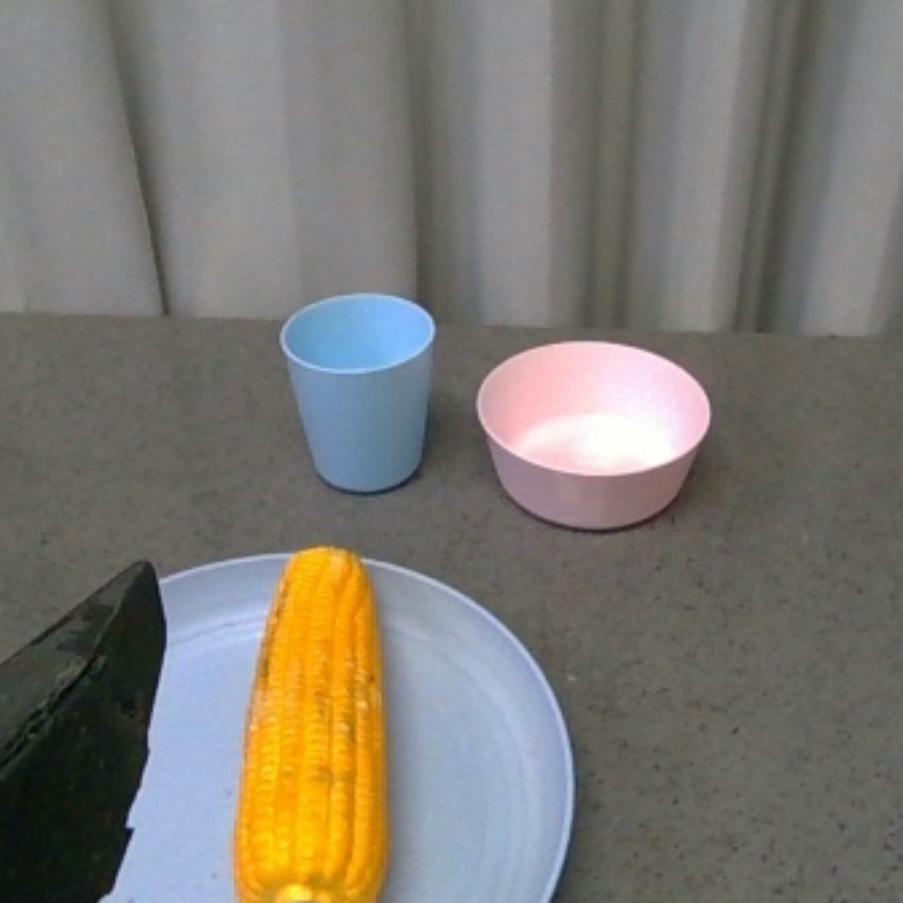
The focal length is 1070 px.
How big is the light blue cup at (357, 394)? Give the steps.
True size ≈ 10.7 cm
Endpoints: (357, 294), (357, 490)
Apparent size = 490 - 294 = 196 px
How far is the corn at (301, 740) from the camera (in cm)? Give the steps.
True size ≈ 4.8 cm
Endpoints: (245, 740), (385, 740)
Apparent size = 385 - 245 = 140 px
Depth = focal length * true size / apparent size = 1070 * 4.8 / 140 = 36.7 cm
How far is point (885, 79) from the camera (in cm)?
63.8
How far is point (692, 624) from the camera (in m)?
0.477
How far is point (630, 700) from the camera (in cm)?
44.2
